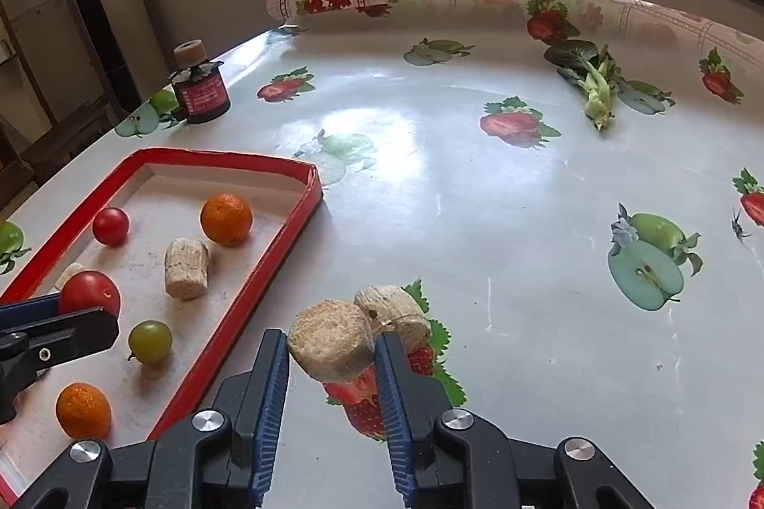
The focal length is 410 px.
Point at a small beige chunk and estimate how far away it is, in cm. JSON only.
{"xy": [330, 338], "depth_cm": 11.7}
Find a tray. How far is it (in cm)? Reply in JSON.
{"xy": [163, 187], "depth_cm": 36.3}
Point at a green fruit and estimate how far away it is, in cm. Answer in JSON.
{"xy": [151, 338], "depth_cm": 22.0}
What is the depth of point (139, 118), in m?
0.460
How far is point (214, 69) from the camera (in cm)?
42.7
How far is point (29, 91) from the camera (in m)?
1.556
